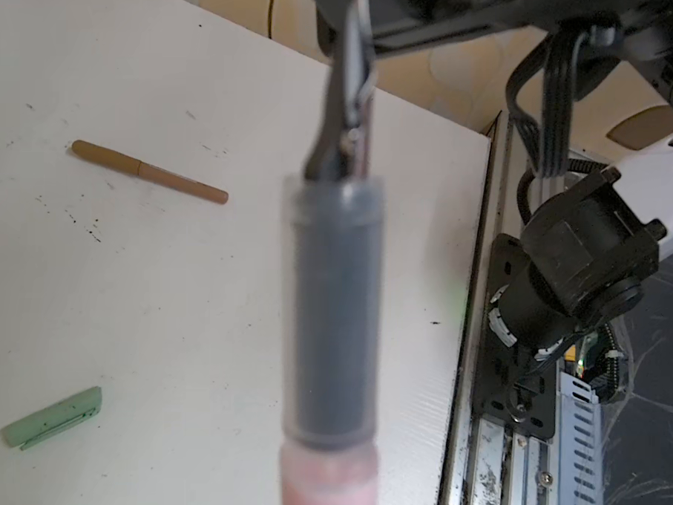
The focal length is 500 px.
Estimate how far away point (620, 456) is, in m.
0.419
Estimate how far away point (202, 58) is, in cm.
54.9
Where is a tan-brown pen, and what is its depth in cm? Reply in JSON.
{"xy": [99, 154], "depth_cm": 43.7}
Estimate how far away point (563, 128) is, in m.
0.130
